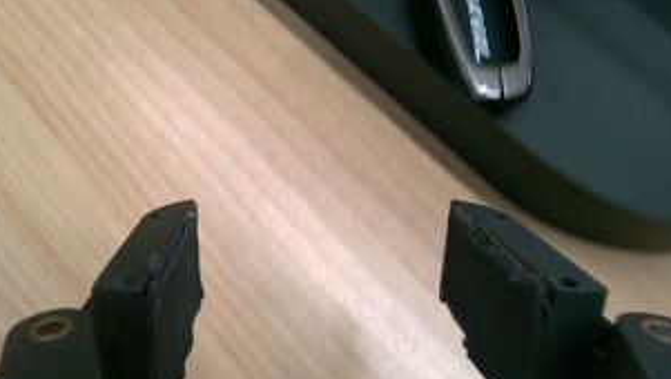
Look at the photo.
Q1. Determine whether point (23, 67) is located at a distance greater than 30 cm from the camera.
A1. No

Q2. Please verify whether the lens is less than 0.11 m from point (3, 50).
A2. No

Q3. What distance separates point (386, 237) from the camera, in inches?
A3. Approximately 7.0 in.

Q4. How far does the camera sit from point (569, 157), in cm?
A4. 19.8 cm from the camera.

